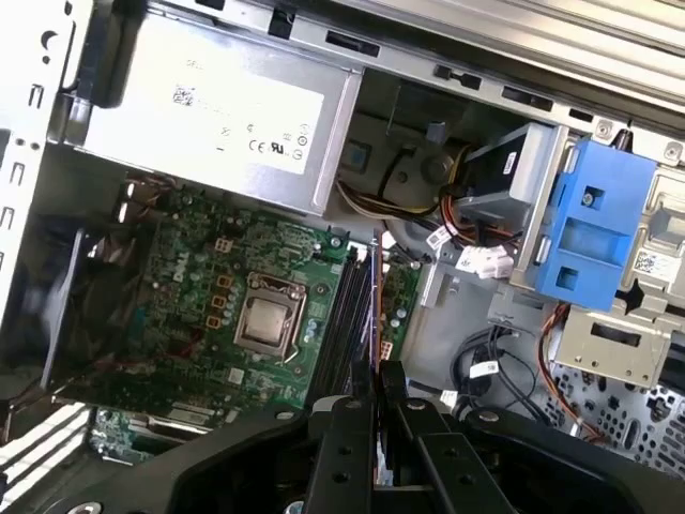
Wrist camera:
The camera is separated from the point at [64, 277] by 0.23 meters.
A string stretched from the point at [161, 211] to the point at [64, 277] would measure 0.13 meters.
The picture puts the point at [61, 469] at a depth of 0.34 meters.
